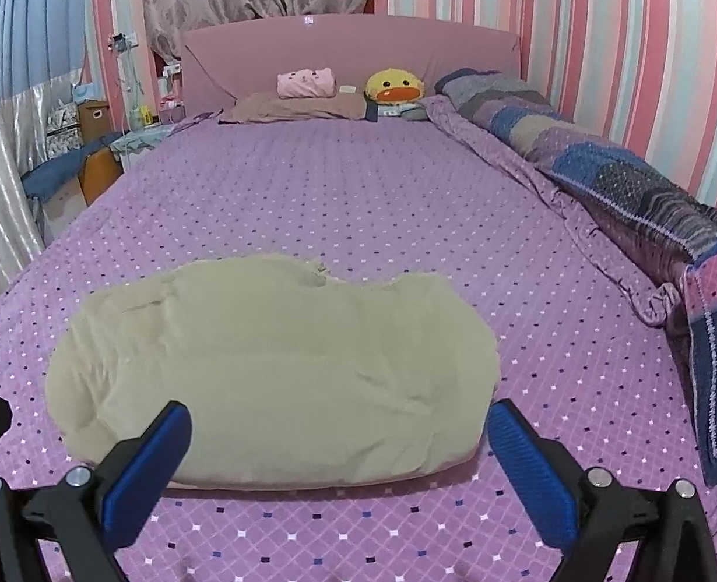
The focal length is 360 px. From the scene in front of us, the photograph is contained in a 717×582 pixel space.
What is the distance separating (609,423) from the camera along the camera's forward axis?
1.289 feet

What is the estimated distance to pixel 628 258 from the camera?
678 mm

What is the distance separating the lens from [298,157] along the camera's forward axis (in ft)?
3.68

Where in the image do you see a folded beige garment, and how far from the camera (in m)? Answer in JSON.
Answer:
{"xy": [273, 368], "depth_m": 0.351}

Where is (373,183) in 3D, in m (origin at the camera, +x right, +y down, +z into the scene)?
(0.044, -0.296, 0.958)

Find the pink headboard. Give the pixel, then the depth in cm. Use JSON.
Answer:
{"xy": [349, 48], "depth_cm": 162.3}

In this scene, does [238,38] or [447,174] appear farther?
[238,38]

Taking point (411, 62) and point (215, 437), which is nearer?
point (215, 437)

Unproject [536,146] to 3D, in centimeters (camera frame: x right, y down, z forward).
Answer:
(57.4, -46.2, 98.7)

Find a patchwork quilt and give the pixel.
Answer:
(658, 205)

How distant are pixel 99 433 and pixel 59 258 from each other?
0.65 metres

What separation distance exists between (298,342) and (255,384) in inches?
2.51

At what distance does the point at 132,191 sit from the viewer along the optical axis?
3.119 ft

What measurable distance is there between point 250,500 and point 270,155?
3.543ft

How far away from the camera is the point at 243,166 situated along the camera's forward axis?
1.06m

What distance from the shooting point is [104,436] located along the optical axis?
0.29 meters

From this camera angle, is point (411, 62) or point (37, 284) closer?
point (37, 284)

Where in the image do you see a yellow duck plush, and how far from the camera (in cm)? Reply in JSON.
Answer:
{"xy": [394, 87], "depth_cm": 161.0}

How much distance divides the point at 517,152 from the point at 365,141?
55.8 centimetres

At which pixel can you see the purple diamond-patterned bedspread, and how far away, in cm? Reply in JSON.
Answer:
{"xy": [366, 193], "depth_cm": 90.2}

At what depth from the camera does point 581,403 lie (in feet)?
1.39

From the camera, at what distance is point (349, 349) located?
1.196ft
